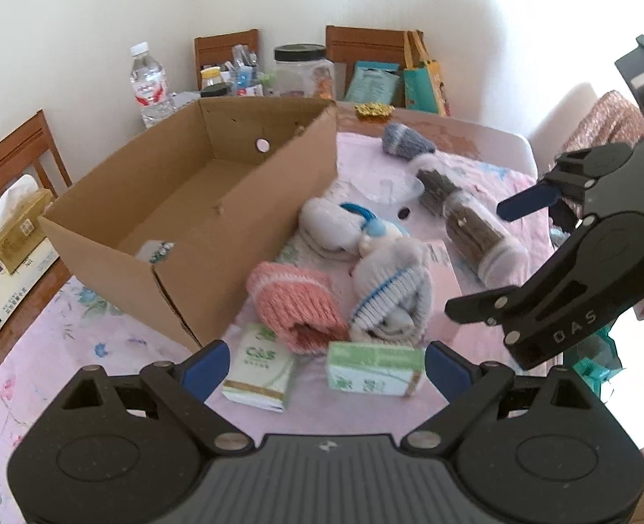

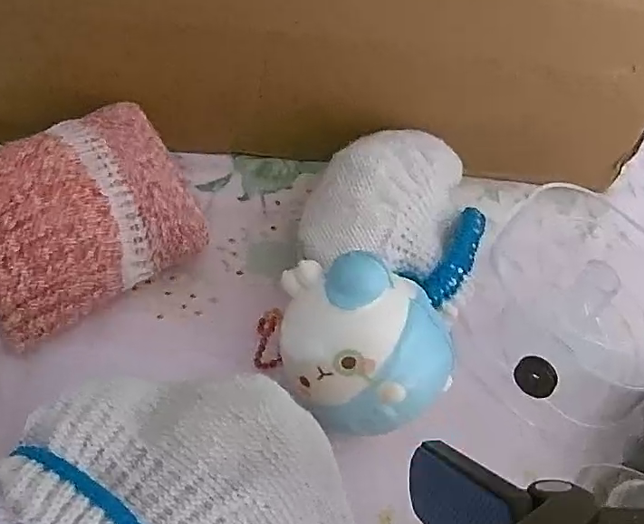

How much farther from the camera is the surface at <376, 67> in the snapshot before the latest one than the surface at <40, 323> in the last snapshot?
814 millimetres
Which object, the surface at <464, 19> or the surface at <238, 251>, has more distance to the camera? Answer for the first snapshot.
the surface at <464, 19>
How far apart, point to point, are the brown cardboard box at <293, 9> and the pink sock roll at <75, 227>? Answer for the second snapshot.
about 98 millimetres
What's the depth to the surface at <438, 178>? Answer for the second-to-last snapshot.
about 348 millimetres
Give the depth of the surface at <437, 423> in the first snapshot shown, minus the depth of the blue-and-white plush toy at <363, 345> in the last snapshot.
-107 millimetres
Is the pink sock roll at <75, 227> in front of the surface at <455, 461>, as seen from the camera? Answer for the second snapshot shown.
no
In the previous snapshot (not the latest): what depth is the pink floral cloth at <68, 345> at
about 255 millimetres
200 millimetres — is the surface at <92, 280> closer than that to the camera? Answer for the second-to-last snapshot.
no
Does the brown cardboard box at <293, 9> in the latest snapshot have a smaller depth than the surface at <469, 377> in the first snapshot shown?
no
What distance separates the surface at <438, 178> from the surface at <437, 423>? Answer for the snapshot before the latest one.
about 330 millimetres
